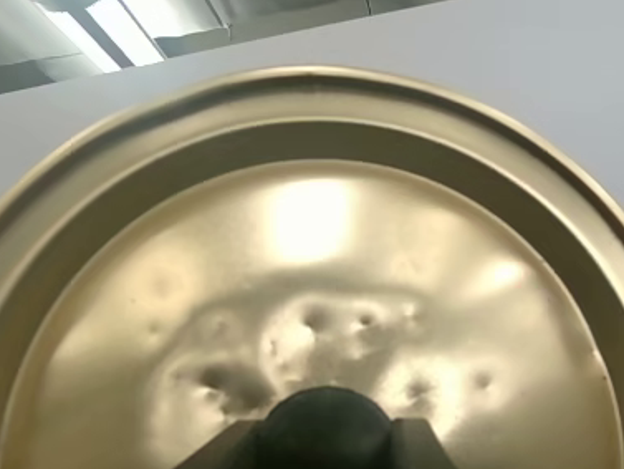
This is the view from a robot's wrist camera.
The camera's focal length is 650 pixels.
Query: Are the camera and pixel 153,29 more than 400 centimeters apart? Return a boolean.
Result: False
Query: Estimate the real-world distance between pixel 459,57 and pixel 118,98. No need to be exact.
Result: 24 centimeters.
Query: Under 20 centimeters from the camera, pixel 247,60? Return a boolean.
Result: False
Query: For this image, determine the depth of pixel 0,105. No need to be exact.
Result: 51 centimeters.
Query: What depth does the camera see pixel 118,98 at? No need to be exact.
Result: 48 centimeters.
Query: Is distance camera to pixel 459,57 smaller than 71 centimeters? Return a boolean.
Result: True
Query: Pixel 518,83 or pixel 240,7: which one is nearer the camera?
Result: Pixel 518,83.
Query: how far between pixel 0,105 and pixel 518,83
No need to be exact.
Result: 37 centimeters.
